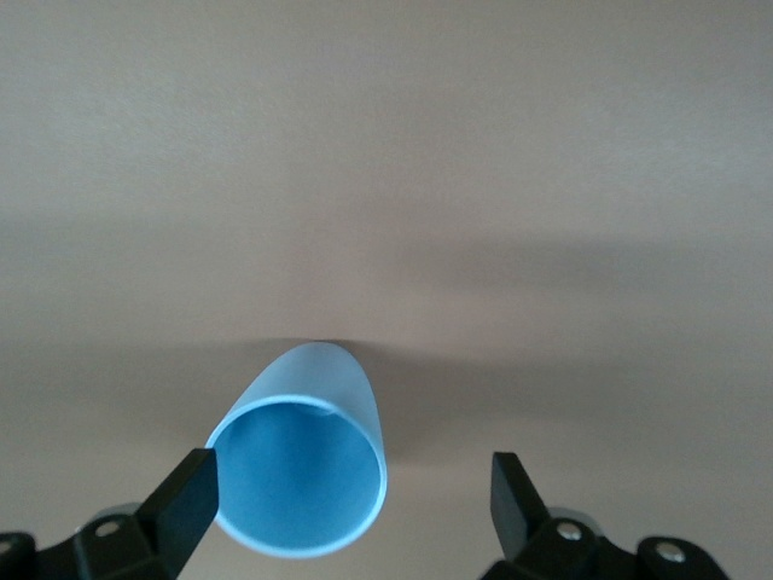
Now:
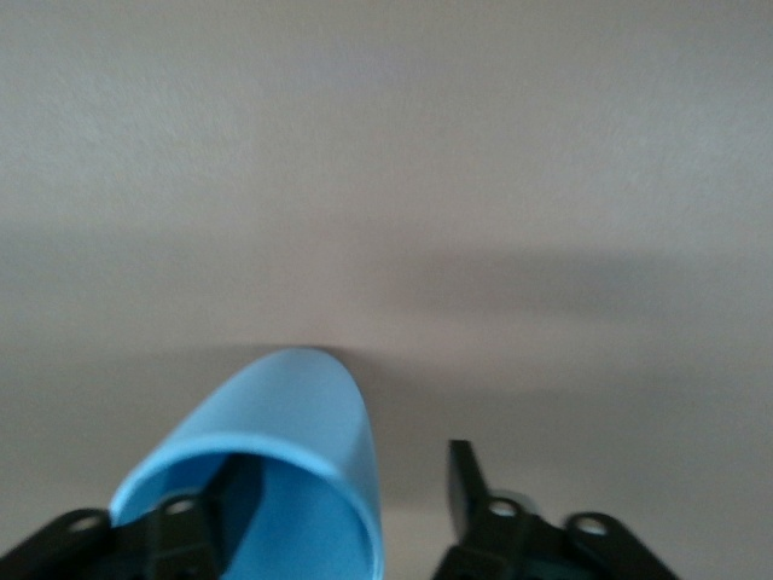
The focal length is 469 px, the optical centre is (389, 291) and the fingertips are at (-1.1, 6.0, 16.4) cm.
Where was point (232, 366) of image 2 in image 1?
[259, 360]
